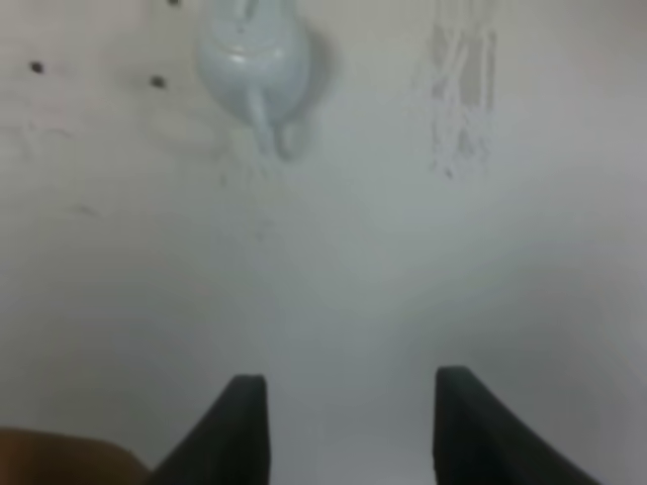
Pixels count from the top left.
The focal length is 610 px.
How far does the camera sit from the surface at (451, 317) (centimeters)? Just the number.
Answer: 35.4
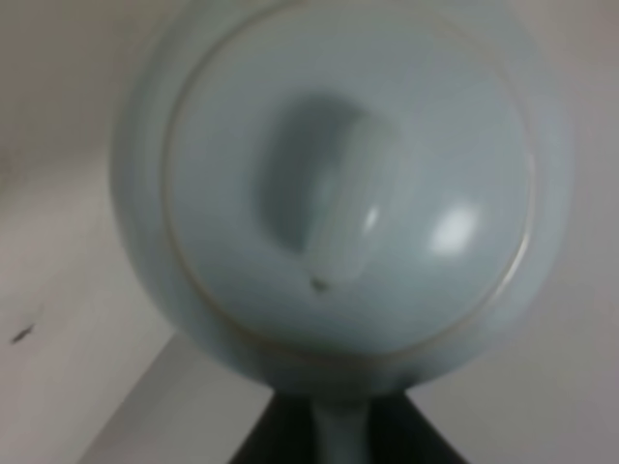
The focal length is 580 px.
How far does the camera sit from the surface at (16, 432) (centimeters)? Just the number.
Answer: 36.1
